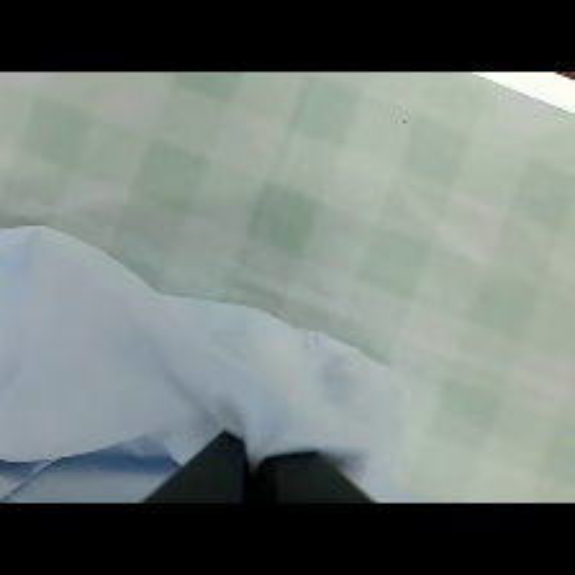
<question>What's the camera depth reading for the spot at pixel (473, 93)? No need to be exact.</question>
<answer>About 385 millimetres</answer>
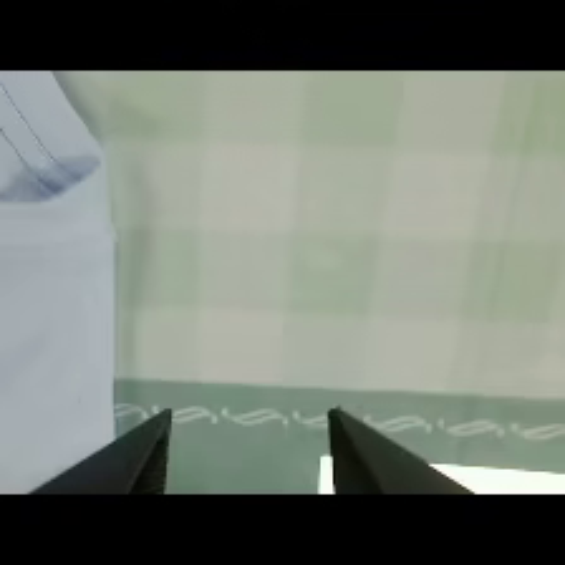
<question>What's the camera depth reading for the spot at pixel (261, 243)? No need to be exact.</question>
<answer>About 263 millimetres</answer>
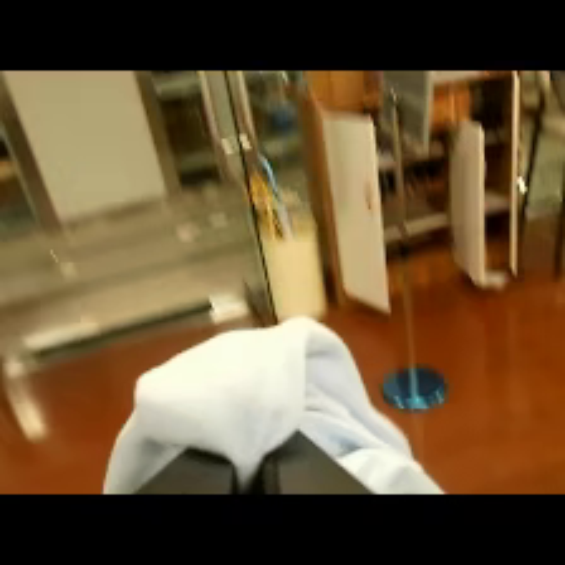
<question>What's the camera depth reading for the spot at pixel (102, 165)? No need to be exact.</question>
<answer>About 2931 millimetres</answer>
